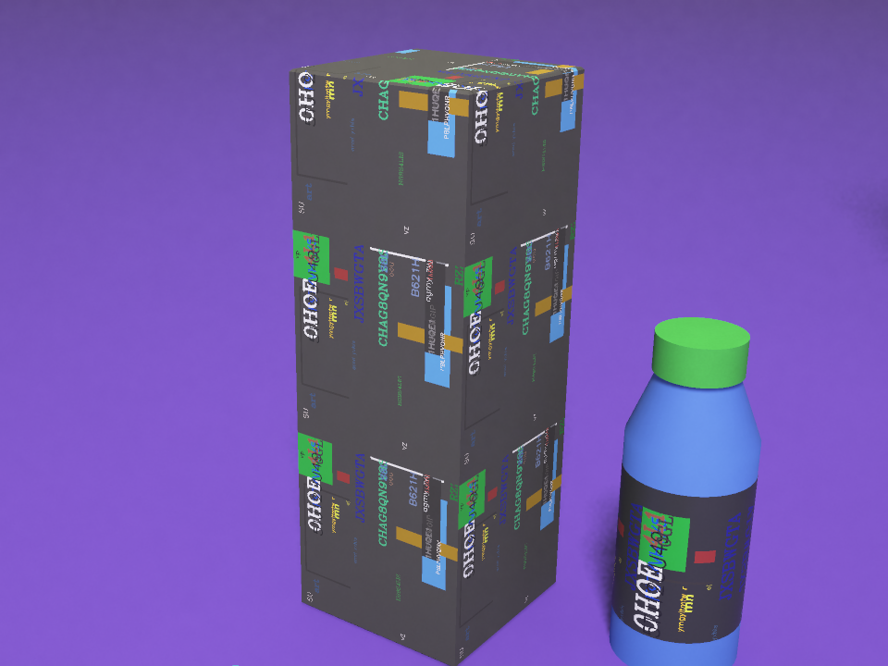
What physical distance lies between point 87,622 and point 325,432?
11.2cm

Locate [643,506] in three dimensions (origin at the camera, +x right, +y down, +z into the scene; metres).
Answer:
(0.064, 0.056, 0.405)

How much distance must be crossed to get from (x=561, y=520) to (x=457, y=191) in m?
0.200

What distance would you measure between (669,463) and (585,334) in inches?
13.54

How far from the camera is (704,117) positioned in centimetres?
141.6

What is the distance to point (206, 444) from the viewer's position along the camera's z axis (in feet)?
1.920

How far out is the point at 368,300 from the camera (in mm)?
400

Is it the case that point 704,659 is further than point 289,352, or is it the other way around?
point 289,352

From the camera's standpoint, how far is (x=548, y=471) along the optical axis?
1.477 ft

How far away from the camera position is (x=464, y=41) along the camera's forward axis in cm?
202.2

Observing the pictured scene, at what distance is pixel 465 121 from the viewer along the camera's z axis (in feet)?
1.180

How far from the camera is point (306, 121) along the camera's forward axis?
15.52 inches

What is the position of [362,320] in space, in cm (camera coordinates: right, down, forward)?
(-2.6, -0.4, 40.4)

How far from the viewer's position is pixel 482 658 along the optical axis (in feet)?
1.409

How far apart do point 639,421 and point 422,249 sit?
0.091 m

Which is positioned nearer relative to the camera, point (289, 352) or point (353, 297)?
point (353, 297)

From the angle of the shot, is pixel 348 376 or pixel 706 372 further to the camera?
pixel 348 376

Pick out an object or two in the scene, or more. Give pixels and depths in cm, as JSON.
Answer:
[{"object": "box", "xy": [432, 337], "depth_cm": 38.9}]
